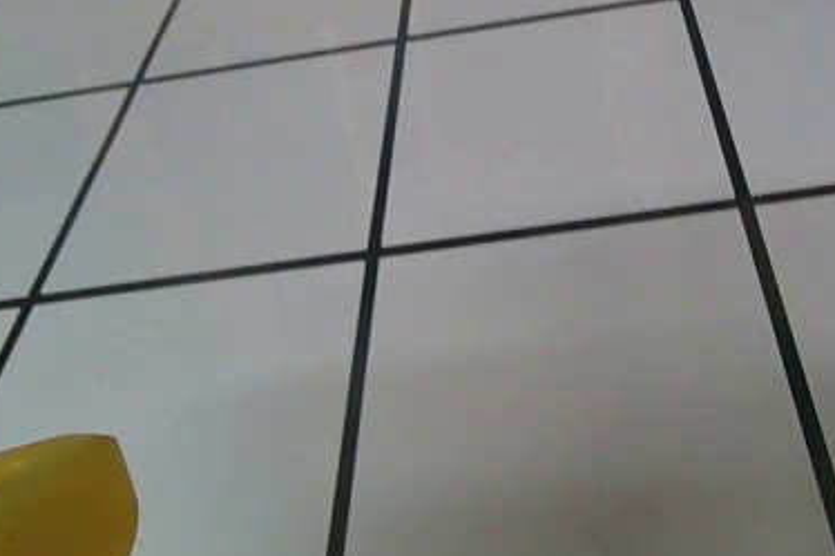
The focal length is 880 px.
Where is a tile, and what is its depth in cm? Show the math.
Position in the image: (586, 452)
Opposite edges: (361, 445), (789, 400)
Size in the image = sqrt((789 - 361)^2 + (445 - 400)^2) = 430 px
Physical size: about 9.4 cm
Distance = focal length * physical size / size in the image = 880 * 9.4 / 430 = 19.2 cm
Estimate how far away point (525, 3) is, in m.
0.318
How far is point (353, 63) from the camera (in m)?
0.308
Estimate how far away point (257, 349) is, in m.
0.221
